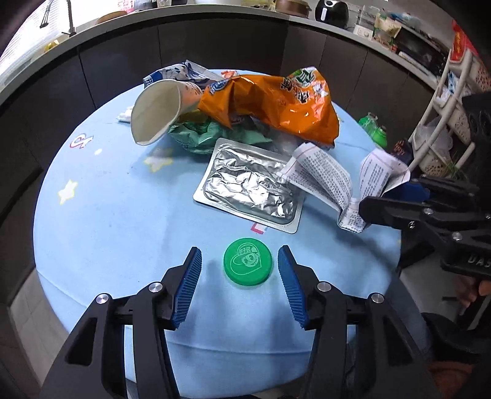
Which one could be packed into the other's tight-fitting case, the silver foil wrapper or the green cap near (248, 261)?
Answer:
the green cap
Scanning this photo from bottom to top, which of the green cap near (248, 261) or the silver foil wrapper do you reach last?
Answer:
the silver foil wrapper
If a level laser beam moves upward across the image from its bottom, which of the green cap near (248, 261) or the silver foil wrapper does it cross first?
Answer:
the green cap
